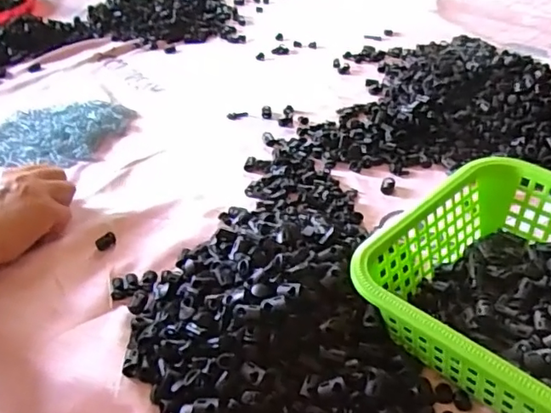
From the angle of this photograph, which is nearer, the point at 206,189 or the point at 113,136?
the point at 206,189

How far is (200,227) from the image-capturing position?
0.565 m

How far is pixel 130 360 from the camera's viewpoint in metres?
0.409

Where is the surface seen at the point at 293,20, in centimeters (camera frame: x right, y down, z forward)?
(3.3, -33.9, 99.3)

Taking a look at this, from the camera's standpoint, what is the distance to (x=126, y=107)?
0.753 meters

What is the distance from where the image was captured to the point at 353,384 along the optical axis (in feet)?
1.260

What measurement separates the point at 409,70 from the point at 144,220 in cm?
45.5

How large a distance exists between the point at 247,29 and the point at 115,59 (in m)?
0.238

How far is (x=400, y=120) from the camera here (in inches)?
26.02

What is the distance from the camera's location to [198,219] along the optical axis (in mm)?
571

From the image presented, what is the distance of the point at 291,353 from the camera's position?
399 millimetres

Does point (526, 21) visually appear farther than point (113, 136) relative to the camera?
Yes

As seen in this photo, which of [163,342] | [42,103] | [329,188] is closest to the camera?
[163,342]

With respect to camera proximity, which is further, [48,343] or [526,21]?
[526,21]

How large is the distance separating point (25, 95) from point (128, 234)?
1.297ft

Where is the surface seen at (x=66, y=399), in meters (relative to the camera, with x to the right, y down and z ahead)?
(-0.150, 0.139, 0.392)

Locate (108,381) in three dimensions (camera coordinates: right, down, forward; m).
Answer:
(-0.122, 0.128, 0.397)

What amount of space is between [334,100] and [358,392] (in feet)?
1.542

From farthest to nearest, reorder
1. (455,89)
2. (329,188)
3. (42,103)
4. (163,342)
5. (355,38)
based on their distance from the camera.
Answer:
(355,38) → (42,103) → (455,89) → (329,188) → (163,342)

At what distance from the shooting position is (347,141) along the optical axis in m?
0.653

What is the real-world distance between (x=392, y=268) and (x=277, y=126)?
1.060ft

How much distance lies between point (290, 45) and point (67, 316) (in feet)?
1.983

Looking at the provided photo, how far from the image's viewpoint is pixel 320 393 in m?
0.376
